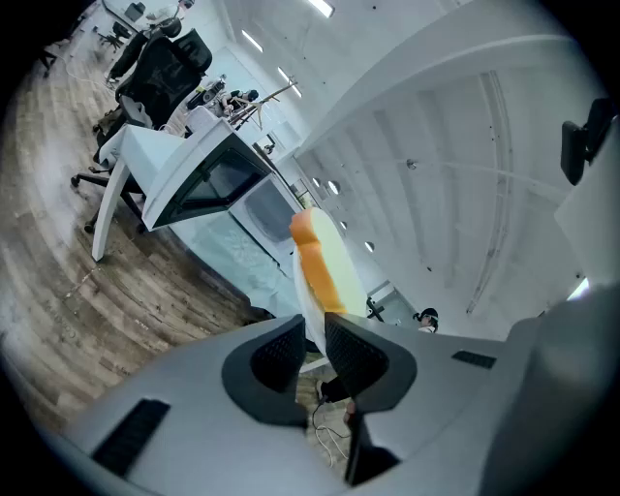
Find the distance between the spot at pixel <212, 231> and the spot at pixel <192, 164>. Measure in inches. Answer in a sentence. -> From the spot at pixel <212, 231> to the spot at pixel <192, 164> it is 10.8 in.
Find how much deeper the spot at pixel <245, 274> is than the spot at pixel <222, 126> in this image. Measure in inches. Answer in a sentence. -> The distance from the camera to the spot at pixel <245, 274> minus the distance to the spot at pixel <222, 126> comes out to 12.4 in.
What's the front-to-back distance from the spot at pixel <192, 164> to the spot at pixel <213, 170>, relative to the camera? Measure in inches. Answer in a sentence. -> From the camera, the spot at pixel <213, 170> is more distant than the spot at pixel <192, 164> by 2.1 in.
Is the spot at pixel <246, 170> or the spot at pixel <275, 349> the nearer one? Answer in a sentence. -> Of the spot at pixel <246, 170> and the spot at pixel <275, 349>, the one in front from the camera's view is the spot at pixel <275, 349>.
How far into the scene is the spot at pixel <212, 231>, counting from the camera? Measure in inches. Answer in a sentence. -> In this image, the depth of the spot at pixel <212, 231> is roughly 16.1 in.
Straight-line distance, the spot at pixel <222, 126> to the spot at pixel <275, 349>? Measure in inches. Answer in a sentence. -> Between the spot at pixel <222, 126> and the spot at pixel <275, 349>, the distance is 11.2 in.
